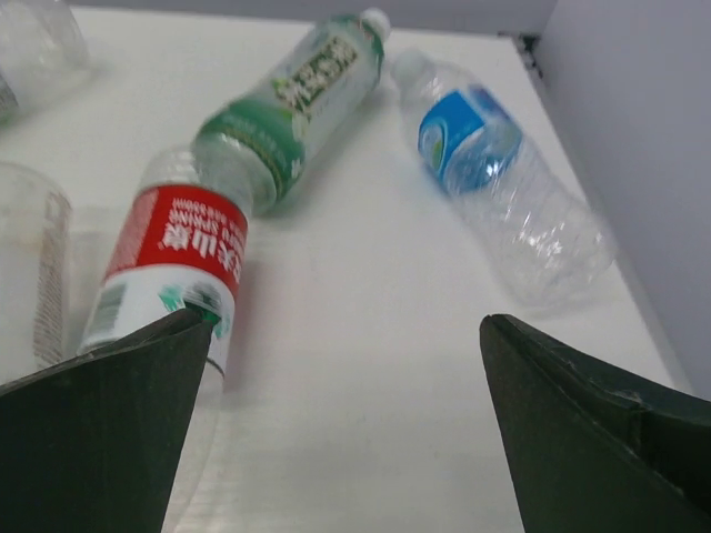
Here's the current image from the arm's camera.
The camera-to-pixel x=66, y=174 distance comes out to 32 cm.
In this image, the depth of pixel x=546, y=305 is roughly 30 cm.
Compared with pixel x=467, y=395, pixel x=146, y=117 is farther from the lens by 10 cm.
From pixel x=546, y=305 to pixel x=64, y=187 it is 32 cm.
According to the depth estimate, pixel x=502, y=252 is 32 cm from the camera.
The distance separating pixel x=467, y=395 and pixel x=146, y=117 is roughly 30 cm.
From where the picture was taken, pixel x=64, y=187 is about 31 cm away.
